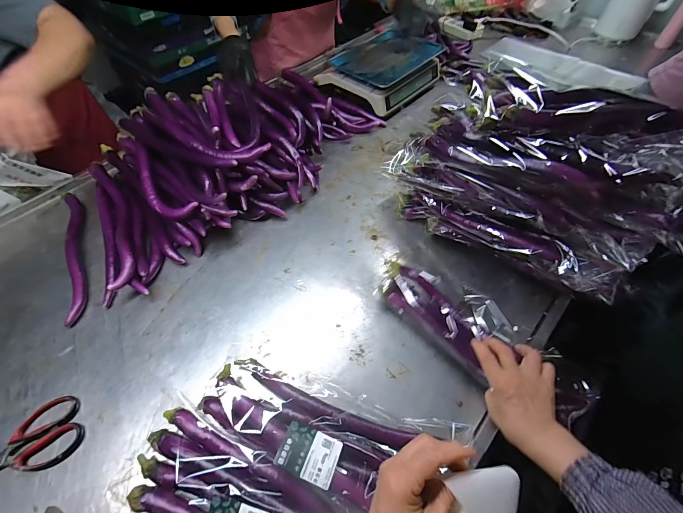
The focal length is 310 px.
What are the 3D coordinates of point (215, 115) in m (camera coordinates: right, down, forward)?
(-0.301, -0.337, 0.743)

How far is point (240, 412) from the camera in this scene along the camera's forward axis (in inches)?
17.97

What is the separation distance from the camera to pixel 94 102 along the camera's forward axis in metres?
0.952

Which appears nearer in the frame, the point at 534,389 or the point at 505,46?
the point at 534,389

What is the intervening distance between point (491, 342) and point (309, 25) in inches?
44.13

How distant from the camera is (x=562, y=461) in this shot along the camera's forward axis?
368mm

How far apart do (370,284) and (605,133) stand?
44.5 cm

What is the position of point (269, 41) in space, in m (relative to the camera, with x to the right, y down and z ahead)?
(-0.256, -0.764, 1.101)

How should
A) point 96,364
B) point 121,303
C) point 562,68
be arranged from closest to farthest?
point 96,364 < point 121,303 < point 562,68

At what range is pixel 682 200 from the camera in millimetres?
460

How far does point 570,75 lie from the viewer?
48.04 inches

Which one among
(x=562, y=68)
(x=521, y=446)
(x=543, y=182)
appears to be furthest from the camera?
(x=562, y=68)

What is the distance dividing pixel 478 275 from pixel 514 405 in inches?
11.50

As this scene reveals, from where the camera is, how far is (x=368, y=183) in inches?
32.66

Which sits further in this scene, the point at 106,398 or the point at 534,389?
the point at 106,398

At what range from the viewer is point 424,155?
61.5 cm

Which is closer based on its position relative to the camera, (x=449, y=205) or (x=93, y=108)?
(x=449, y=205)

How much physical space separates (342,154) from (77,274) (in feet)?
2.297

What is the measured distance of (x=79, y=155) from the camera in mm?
932

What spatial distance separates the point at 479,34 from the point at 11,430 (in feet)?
6.018

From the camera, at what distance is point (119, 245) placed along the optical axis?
647 millimetres

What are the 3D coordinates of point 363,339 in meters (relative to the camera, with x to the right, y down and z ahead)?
(0.040, 0.154, 0.574)

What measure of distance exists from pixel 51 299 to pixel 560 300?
1.014 m
